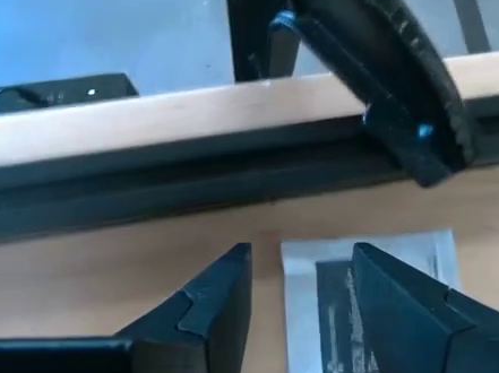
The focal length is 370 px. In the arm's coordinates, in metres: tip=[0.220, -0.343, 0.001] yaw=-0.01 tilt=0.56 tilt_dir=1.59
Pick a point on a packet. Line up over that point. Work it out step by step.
Packet: at (335, 312)
Spot straight below the gripper: (305, 256)
Offset right in the image ≈ 0.009 m
Offset up in the image ≈ -0.017 m
Image right, in the arm's axes = (cos(yaw), sin(yaw)) = (cos(-0.01), sin(-0.01)) = (1.000, -0.010)
Image up, in the arm's axes = (-sin(yaw), cos(yaw)) = (0.010, 1.000)
Move = offset right × image right + offset up × image up = 0.009 × (1.000, -0.010) + (-0.017) × (0.010, 1.000) = (0.009, -0.017) m
Target = tip + move = (0.220, -0.343) + (0.009, -0.017) = (0.229, -0.360) m
Length of the move = √(0.009² + (-0.017)²) = 0.019 m
Lined up before moving (within 0.02 m)? 0.019 < 0.02, so yes
